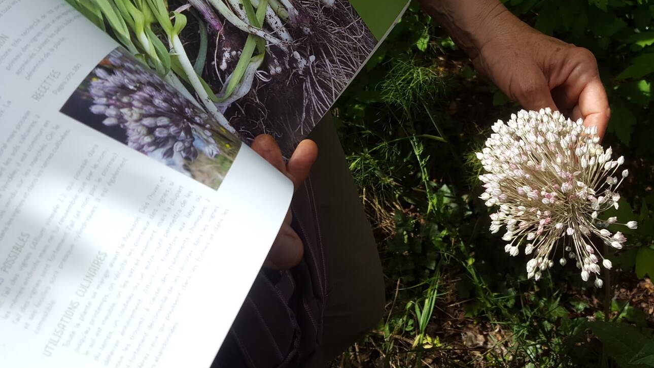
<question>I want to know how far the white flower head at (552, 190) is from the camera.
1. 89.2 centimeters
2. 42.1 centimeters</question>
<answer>2</answer>
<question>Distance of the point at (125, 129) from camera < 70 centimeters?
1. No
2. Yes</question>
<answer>2</answer>
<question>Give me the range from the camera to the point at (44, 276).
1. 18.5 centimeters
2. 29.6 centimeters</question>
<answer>2</answer>
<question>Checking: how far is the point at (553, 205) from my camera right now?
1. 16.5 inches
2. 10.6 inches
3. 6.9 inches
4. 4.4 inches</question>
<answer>1</answer>
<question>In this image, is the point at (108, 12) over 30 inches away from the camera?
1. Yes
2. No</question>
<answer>2</answer>
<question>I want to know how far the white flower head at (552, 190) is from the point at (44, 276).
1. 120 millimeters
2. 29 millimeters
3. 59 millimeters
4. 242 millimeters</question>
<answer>4</answer>
